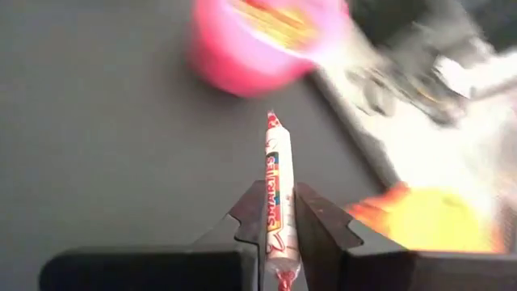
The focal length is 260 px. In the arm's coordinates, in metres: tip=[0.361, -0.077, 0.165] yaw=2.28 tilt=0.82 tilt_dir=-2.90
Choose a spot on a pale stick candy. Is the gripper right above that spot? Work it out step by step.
Pale stick candy: at (275, 202)
Where the gripper would land: (191, 220)
Offset right in the image: about -0.007 m, after correcting for the viewing angle (in raw pixels, the point is right of the landing spot)
Offset up in the image: about -0.006 m, after correcting for the viewing angle (in raw pixels, the point is above the landing spot)
Image right, in the arm's axes = (cos(yaw), sin(yaw)) = (cos(2.28), sin(2.28)) = (-0.651, 0.759)
Image up, in the arm's axes = (-sin(yaw), cos(yaw)) = (-0.759, -0.651)
Move = offset right * image right + offset up * image up = -0.007 * (-0.651, 0.759) + (-0.006) * (-0.759, -0.651) = (0.009, -0.001) m
Target = tip + move = (0.361, -0.077) + (0.009, -0.001) = (0.370, -0.078) m
Length of the move = sqrt(0.009^2 + (-0.001)^2) = 0.009 m
Lined up (within 0.02 m)? 0.009 < 0.02, so yes
